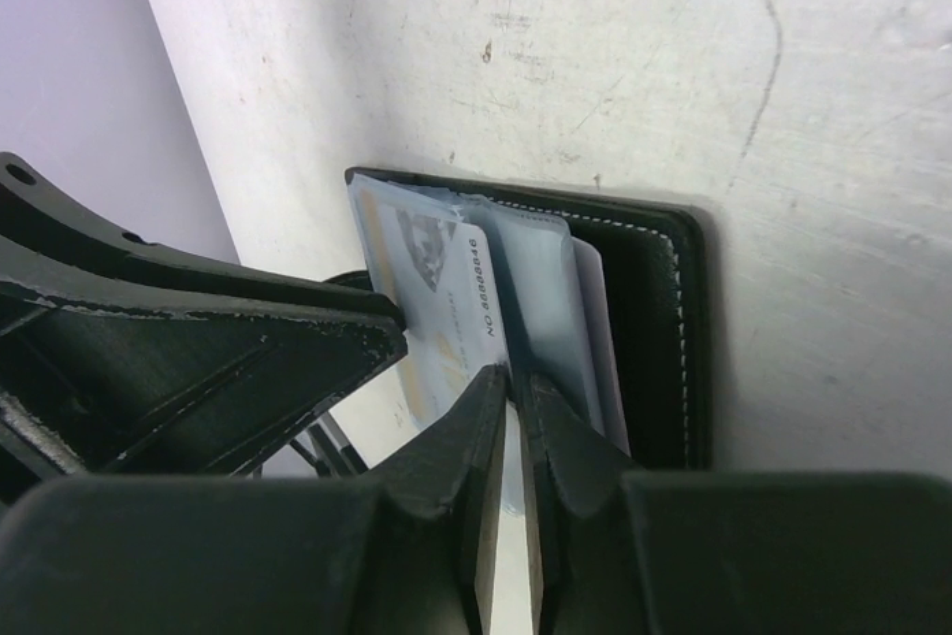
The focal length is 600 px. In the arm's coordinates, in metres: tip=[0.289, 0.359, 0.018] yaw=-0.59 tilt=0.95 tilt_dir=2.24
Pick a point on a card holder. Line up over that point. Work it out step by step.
Card holder: pixel (643, 234)
Spot straight below the gripper: (512, 378)
Error right in the picture ≈ 0.033 m
Error up in the picture ≈ 0.055 m
Picture right, in the arm's axes = (cos(yaw), sin(yaw)) = (cos(-0.59), sin(-0.59)) = (0.831, -0.556)
Picture up, in the arm's axes = (-sin(yaw), cos(yaw)) = (0.556, 0.831)
Move = error right × picture right + error up × picture up = 0.033 × (0.831, -0.556) + 0.055 × (0.556, 0.831) = (0.058, 0.027) m
Target = tip + move = (0.289, 0.359) + (0.058, 0.027) = (0.347, 0.386) m
Length of the move = √(0.058² + 0.027²) = 0.064 m
Lined up to begin with (within 0.02 m)? 0.064 ≥ 0.02, so no
